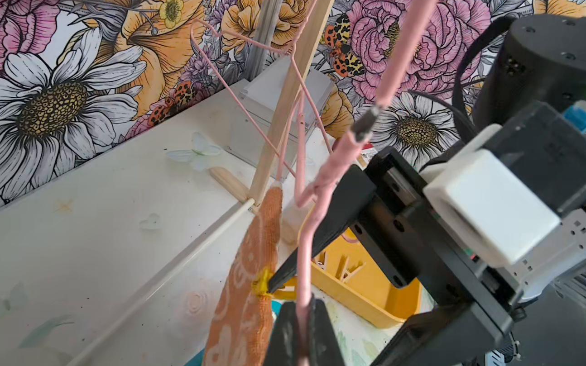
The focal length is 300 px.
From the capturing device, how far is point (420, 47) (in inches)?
27.80

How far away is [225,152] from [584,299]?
1.005 metres

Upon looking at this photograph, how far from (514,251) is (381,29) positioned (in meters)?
0.759

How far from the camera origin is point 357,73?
0.820m

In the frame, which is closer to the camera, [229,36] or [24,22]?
[24,22]

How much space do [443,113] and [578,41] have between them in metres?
0.670

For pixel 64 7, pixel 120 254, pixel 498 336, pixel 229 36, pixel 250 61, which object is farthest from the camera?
pixel 250 61

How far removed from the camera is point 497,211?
0.094m

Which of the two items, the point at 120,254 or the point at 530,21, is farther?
the point at 120,254

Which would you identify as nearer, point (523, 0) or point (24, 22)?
point (24, 22)

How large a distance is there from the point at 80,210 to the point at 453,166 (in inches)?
23.74

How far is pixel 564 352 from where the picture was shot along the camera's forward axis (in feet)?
2.232

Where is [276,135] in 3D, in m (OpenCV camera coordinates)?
(-0.026, -0.078, 0.509)

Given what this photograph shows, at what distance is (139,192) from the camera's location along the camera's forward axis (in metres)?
0.594

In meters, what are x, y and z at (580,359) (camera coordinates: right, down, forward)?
(0.632, 0.359, 0.683)

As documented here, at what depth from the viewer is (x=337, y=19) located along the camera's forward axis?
0.767 metres

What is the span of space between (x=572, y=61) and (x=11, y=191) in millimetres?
711

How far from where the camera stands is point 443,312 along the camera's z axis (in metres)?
0.166

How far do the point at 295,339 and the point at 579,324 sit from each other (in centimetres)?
100.6

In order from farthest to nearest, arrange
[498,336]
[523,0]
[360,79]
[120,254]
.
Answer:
[360,79] → [523,0] → [120,254] → [498,336]

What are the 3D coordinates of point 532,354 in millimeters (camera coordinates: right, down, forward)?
(502, 331, 653)

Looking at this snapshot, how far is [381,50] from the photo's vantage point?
755 millimetres

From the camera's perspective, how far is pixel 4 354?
1.343 ft
